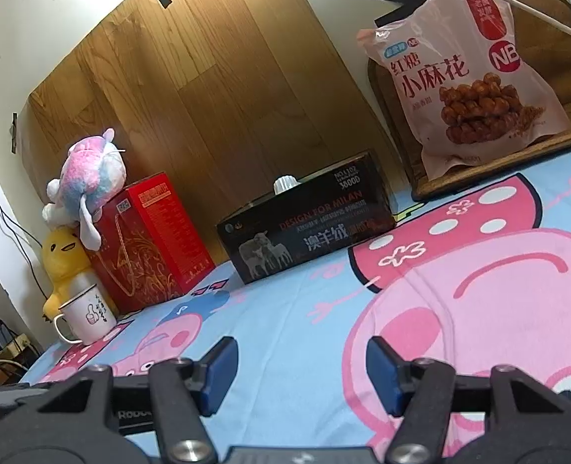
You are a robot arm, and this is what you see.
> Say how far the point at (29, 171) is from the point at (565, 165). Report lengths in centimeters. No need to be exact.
104 cm
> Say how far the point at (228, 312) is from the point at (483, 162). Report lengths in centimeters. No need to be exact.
36 cm
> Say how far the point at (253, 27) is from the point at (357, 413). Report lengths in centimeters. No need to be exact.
55 cm
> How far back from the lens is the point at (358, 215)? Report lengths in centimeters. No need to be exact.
40 cm
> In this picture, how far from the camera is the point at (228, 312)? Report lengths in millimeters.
400 mm
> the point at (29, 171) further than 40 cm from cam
yep
